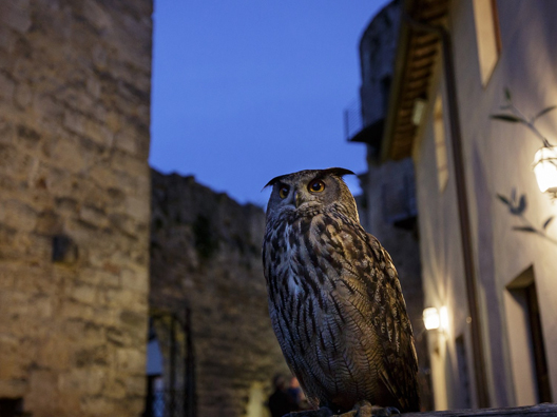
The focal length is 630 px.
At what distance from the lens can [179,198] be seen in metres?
10.5

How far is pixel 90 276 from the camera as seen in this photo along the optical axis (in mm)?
5614

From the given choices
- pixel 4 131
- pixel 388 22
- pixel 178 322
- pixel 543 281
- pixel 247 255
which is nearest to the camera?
pixel 543 281

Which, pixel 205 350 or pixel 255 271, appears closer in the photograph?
pixel 205 350

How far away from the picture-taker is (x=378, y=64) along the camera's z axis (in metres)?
19.1

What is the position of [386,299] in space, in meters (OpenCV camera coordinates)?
(0.42, 0.35, 2.42)

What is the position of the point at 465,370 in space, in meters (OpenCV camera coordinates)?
(2.13, 1.84, 7.09)

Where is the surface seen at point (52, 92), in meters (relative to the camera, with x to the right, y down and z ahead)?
(-1.98, -1.02, 5.59)

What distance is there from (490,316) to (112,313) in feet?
11.1

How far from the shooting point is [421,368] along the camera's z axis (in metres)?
15.0

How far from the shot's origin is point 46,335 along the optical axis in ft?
16.6

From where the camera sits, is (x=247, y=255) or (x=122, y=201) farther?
(x=247, y=255)

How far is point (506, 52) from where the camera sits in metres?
4.50

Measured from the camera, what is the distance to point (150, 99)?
6.70 m

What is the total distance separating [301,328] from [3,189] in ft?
11.6

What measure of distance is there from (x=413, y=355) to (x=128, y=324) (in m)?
3.93

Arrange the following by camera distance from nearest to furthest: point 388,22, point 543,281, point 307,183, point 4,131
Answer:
point 307,183 → point 543,281 → point 4,131 → point 388,22

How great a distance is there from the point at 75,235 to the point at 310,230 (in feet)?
12.1

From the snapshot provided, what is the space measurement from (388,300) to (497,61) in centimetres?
307

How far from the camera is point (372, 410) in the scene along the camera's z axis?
2076mm

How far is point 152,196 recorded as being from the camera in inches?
394

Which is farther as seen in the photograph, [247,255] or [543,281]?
[247,255]

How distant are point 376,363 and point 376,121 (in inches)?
656
